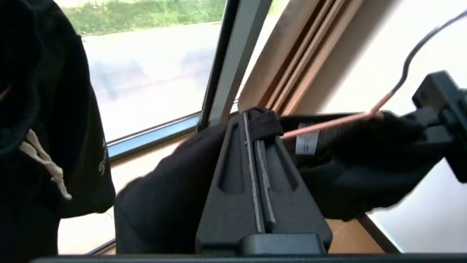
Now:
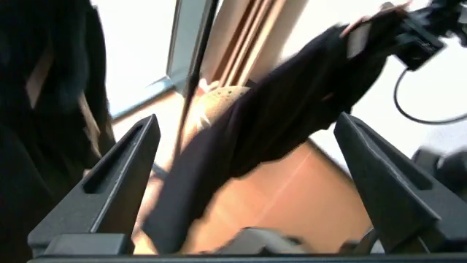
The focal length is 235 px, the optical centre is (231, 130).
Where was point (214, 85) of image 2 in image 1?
hidden
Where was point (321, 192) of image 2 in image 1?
out of view
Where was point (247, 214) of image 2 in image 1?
out of view
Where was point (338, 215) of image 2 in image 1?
out of view
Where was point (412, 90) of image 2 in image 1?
out of view
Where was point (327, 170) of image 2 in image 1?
[372, 243]
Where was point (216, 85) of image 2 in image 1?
hidden
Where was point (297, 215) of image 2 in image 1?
out of view
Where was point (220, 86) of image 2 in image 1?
hidden
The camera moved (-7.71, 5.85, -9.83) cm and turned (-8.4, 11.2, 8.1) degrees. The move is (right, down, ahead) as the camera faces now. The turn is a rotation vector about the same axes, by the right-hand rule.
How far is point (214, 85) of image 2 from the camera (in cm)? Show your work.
In image 1: hidden, so can't triangulate
Estimated depth: about 155.4 cm
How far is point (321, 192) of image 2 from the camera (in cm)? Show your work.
In image 1: out of view, so can't triangulate
Estimated depth: about 157.5 cm
